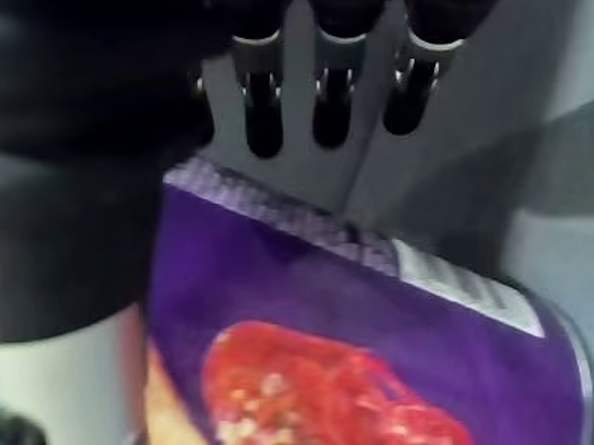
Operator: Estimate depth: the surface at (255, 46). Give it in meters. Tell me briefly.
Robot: In camera coordinates, the surface at (255, 46) has a depth of 0.127 meters.
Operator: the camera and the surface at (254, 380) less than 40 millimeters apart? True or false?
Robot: false
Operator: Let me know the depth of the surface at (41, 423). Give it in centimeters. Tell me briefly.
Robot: The surface at (41, 423) sits 6.0 centimeters from the camera.
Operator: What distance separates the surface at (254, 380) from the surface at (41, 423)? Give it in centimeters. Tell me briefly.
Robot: The distance from the surface at (254, 380) to the surface at (41, 423) is 3.4 centimeters.
